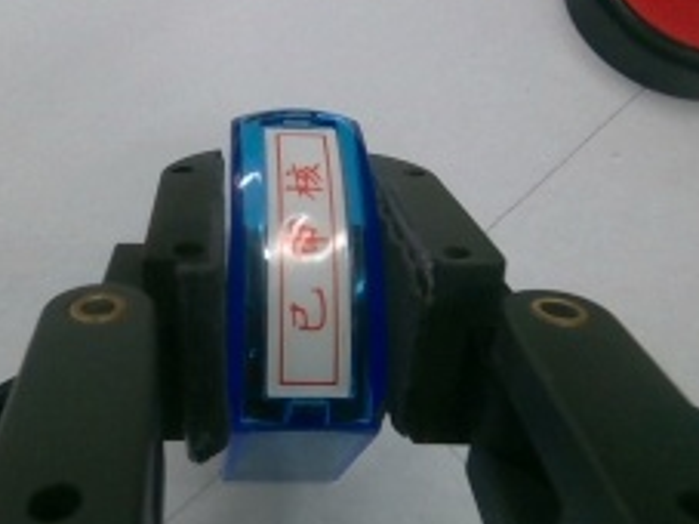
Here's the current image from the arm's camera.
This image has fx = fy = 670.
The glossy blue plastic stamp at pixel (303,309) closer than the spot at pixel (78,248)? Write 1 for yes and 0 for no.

1

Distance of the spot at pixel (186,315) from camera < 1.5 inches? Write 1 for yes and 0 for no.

0

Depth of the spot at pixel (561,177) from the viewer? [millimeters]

189 millimeters

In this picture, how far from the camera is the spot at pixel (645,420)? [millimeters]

67 millimeters

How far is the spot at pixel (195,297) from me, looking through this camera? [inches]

3.2 inches

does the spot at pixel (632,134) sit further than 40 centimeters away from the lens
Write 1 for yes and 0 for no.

0

